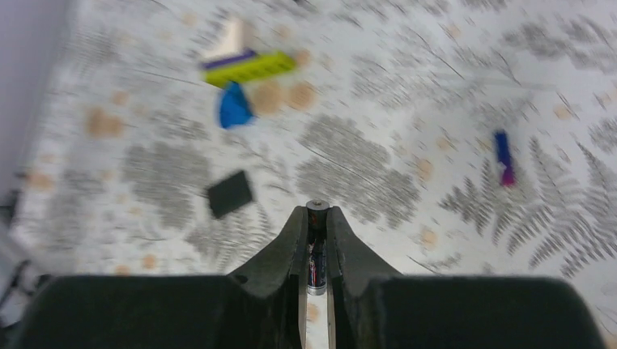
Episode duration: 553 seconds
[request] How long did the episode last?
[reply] 553 seconds
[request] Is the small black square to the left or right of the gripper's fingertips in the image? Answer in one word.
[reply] Left
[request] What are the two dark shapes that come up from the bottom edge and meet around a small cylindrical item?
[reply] The gripper's fingers
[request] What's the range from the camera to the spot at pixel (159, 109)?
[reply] 440 millimeters
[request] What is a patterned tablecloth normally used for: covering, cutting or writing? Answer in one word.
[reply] Covering
